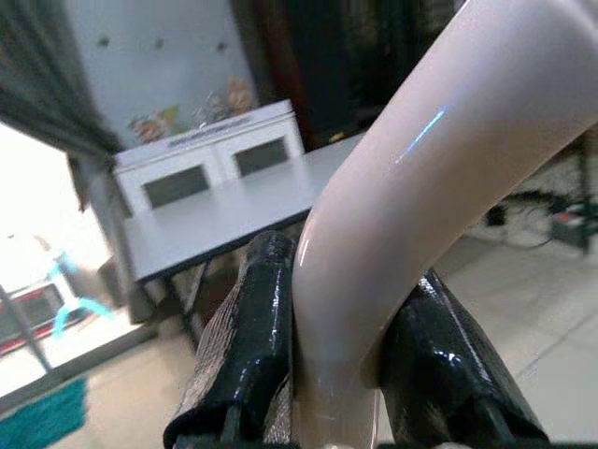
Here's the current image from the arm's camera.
the spot at pixel x=356, y=359 distance to camera: 2.7 inches.
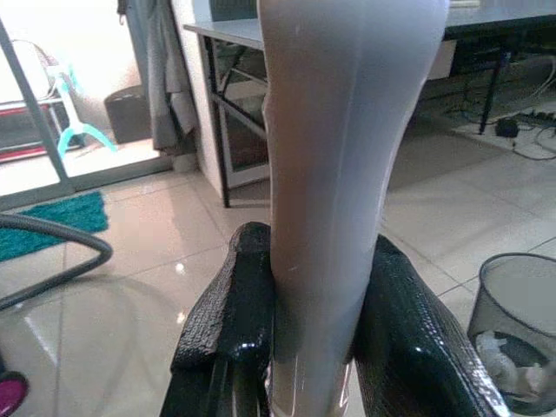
the spot at pixel x=137, y=21 distance to camera: 51.2 inches.
